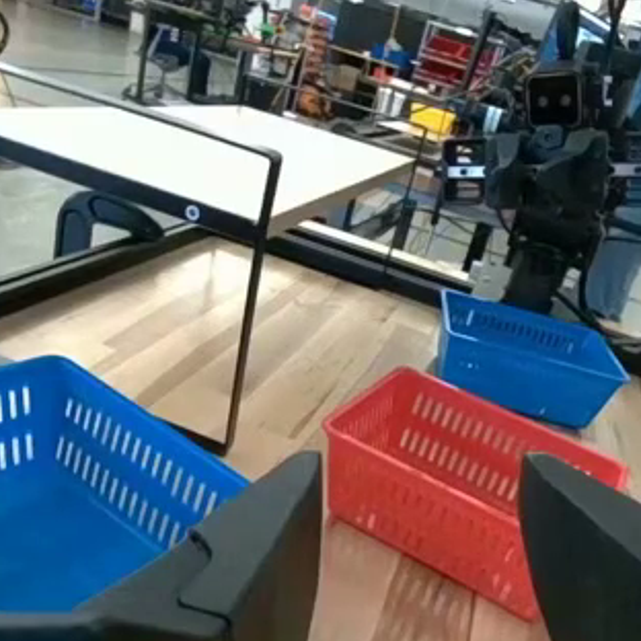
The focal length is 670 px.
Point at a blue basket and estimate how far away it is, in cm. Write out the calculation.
Position in the image: (535, 362)
Edges: (441, 340), (617, 387)
Size in pixels = √((617 − 441)² + (387 − 340)²) = 182 px
True size ≈ 14.4 cm
Distance from the camera = focal length × true size / size in pixels = 670 × 14.4 / 182 = 53.0 cm
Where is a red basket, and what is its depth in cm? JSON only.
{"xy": [430, 446], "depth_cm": 43.6}
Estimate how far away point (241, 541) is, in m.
0.07
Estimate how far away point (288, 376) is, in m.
0.51
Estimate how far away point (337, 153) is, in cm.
55.8
